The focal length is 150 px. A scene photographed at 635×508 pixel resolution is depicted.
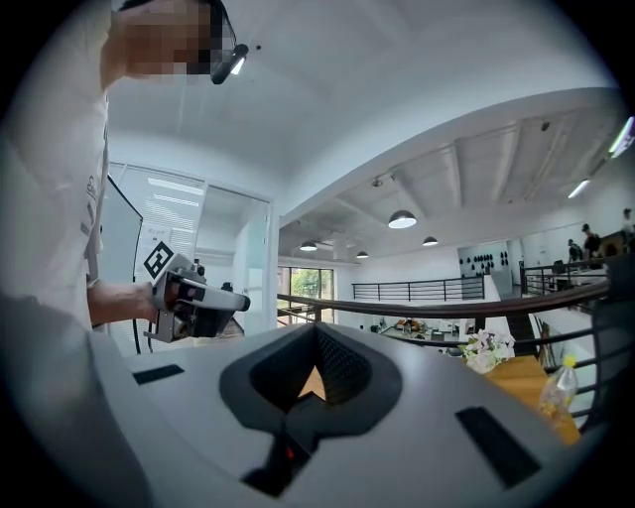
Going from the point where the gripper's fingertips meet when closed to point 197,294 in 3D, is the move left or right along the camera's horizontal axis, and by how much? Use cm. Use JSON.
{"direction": "left", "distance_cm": 16.5}

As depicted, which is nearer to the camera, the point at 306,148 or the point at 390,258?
the point at 306,148

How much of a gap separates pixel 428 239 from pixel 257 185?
205.09 inches

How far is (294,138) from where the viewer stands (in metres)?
2.318

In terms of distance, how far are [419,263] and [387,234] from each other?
1.937m

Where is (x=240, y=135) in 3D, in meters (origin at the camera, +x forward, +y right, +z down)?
(1.907, -1.270, -1.888)

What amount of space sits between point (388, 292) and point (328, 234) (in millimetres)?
3972

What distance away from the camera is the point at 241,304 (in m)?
0.200

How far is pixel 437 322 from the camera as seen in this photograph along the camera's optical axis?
7095mm

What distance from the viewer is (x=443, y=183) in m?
3.322

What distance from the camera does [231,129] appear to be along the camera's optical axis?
1811 millimetres

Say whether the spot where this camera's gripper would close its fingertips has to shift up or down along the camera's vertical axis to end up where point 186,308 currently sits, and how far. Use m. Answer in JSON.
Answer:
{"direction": "down", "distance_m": 0.039}

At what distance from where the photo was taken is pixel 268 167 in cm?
218.3

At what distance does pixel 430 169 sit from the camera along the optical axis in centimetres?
296.2

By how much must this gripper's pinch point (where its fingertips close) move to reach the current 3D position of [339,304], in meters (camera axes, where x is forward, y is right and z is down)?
(1.184, 0.193, 0.416)

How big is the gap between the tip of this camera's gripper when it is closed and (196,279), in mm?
239

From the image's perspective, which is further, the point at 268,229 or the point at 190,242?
the point at 268,229

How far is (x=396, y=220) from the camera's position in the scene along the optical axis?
2470mm

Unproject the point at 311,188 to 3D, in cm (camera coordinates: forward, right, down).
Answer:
(177.3, -9.8, -79.0)

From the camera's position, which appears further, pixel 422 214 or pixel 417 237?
pixel 417 237

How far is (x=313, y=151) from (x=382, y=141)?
1.164m

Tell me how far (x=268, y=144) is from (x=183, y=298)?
9.481 feet

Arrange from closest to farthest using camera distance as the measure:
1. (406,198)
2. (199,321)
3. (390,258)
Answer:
(199,321)
(406,198)
(390,258)

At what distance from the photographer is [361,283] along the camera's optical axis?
7894mm

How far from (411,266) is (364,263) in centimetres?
244.1

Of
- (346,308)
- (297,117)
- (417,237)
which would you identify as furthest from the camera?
(417,237)

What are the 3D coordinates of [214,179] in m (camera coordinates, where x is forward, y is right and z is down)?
(1.638, -1.379, -0.962)
